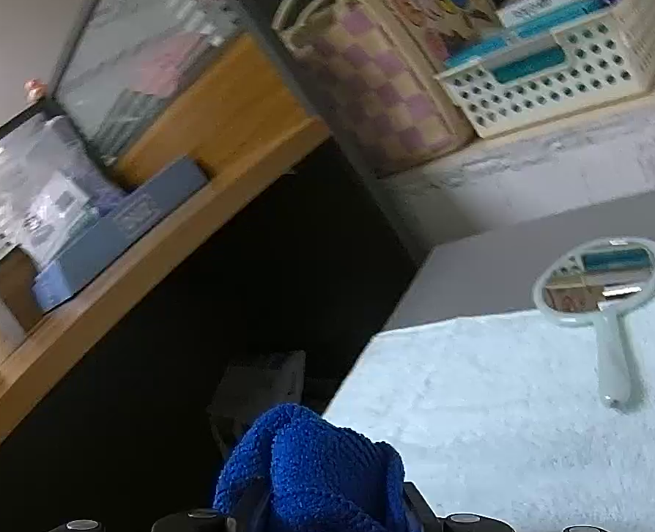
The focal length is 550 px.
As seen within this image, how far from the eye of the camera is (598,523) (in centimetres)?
18.4

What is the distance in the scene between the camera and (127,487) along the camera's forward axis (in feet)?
3.00

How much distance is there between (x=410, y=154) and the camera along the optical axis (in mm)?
616

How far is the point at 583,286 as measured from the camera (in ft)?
1.05

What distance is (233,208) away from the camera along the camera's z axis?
50.3 centimetres

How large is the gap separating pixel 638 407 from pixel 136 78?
0.77m

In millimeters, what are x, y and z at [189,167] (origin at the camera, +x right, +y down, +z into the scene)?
(-198, -146, 773)

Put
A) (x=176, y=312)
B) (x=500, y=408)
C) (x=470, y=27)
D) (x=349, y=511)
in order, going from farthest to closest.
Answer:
(x=176, y=312) → (x=470, y=27) → (x=500, y=408) → (x=349, y=511)

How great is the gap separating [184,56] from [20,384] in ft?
1.51

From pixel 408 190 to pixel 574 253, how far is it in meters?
0.29

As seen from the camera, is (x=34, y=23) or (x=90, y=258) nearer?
(x=90, y=258)

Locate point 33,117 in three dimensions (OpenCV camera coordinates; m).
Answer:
(-0.570, -0.313, 0.948)

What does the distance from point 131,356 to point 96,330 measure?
611mm

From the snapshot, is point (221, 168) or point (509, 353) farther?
point (221, 168)

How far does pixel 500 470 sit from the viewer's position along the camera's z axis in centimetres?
24.1

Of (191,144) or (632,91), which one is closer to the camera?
(632,91)

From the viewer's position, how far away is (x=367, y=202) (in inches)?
24.24

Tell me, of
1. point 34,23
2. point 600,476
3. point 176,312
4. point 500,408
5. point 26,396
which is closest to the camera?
point 600,476

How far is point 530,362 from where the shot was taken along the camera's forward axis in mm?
297

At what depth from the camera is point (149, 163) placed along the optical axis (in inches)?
34.21

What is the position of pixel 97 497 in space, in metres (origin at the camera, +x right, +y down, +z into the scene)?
(-0.425, 0.406, 0.877)

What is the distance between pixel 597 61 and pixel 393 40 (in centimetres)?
20.9

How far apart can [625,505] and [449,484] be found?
0.312ft
